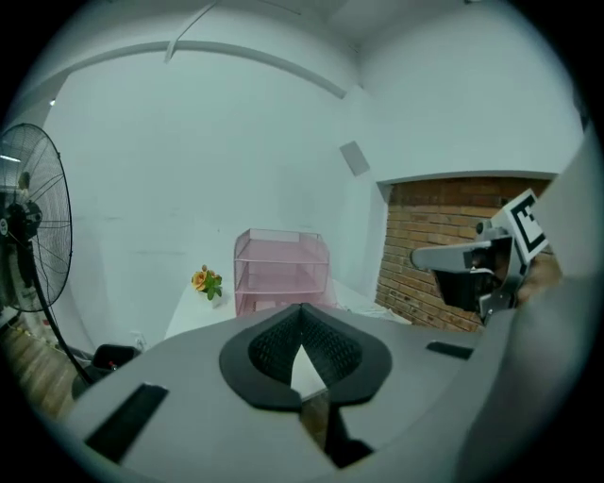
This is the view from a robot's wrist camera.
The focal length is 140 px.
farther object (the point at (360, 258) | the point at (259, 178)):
the point at (360, 258)
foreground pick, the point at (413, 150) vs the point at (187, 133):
the point at (187, 133)
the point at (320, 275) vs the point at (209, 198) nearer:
the point at (320, 275)
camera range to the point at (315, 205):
80 centimeters
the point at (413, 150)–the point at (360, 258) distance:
72 centimeters
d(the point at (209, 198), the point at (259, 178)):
25 centimeters
